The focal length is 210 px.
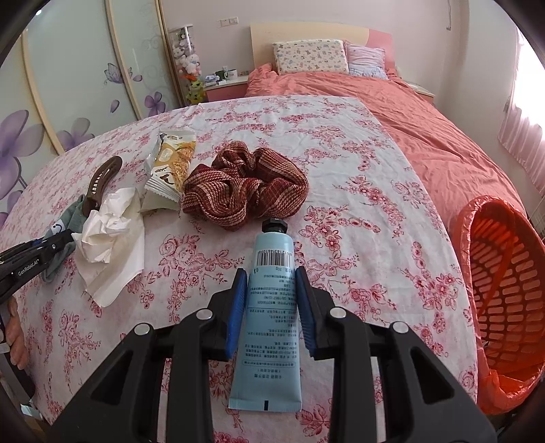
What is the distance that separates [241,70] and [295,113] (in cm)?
202.1

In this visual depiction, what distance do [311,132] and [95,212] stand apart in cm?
24.9

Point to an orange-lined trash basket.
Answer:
(503, 292)

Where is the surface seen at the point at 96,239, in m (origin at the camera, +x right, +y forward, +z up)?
(-0.130, 0.116, -0.012)

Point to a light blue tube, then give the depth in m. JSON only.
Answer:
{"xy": [270, 306], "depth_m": 0.097}

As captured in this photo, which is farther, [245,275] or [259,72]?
[259,72]

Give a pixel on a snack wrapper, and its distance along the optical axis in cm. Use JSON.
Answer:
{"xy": [171, 167], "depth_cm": 19.3}

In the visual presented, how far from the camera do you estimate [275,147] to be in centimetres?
22.8

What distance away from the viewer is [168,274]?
137mm

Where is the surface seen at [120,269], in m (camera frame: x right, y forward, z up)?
(-0.113, 0.125, -0.035)

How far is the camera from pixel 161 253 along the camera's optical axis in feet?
0.489

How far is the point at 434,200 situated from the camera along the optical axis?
479 millimetres

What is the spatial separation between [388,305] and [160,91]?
2.214 meters

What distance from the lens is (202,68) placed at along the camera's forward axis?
1658 millimetres

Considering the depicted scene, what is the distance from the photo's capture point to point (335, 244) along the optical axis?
14.3 cm

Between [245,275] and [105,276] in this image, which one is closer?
[245,275]

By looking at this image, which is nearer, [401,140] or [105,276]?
[105,276]

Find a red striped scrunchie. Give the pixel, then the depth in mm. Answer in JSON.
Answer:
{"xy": [245, 184], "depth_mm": 147}

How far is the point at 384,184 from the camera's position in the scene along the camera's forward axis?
0.584ft

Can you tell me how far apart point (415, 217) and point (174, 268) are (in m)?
0.199

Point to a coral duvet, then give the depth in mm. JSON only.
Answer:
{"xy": [408, 112], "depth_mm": 945}

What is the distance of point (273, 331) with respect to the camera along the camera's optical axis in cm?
9.0
